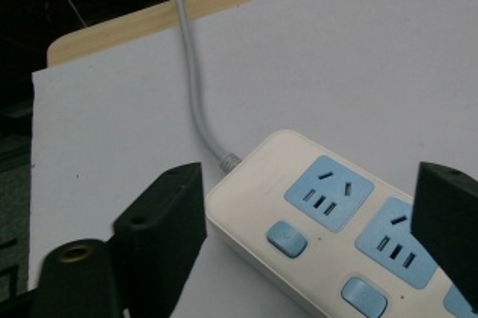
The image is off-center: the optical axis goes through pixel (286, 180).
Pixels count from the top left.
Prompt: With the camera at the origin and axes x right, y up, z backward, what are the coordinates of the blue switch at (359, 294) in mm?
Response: (30, -47, -135)

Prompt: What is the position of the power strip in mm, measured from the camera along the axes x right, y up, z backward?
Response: (12, -18, -157)

